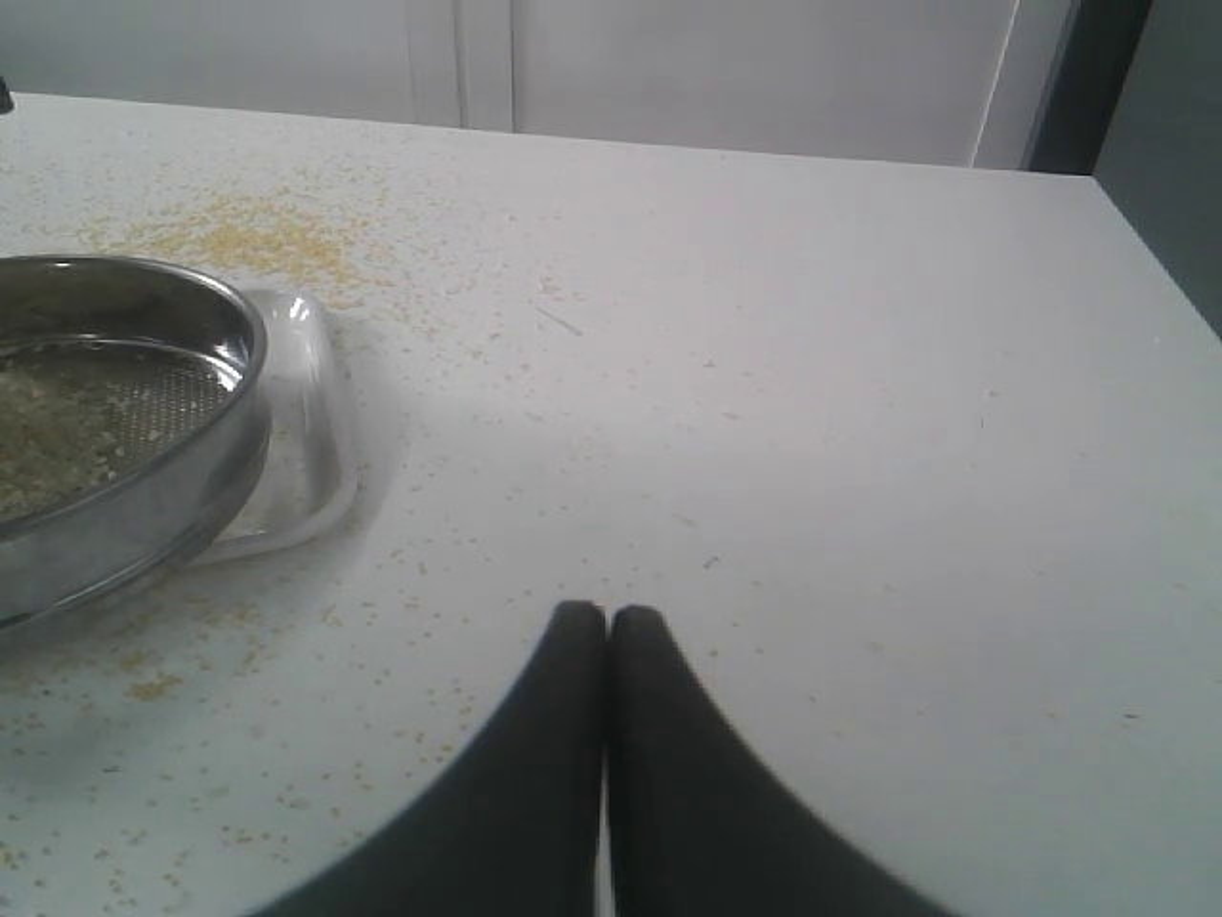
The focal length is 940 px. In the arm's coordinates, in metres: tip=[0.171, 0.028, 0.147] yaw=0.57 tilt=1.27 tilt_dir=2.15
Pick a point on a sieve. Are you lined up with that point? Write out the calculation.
Sieve: pixel (193, 440)
Going straight down, the gripper lands: below the image
Error right in the image ≈ -0.136 m
Error up in the image ≈ 0.167 m
Image right, in the arm's axes = (cos(yaw), sin(yaw)) = (cos(0.57), sin(0.57)) = (0.842, 0.540)
Image up, in the arm's axes = (-sin(yaw), cos(yaw)) = (-0.540, 0.842)
Move = error right * image right + error up * image up = -0.136 * (0.842, 0.540) + 0.167 * (-0.540, 0.842) = (-0.205, 0.067) m
Goal = tip + move = (0.171, 0.028) + (-0.205, 0.067) = (-0.034, 0.095) m
Length of the move = sqrt((-0.205)^2 + 0.067^2) = 0.216 m
Lined up (within 0.02 m)? 0.216 >= 0.02, so no
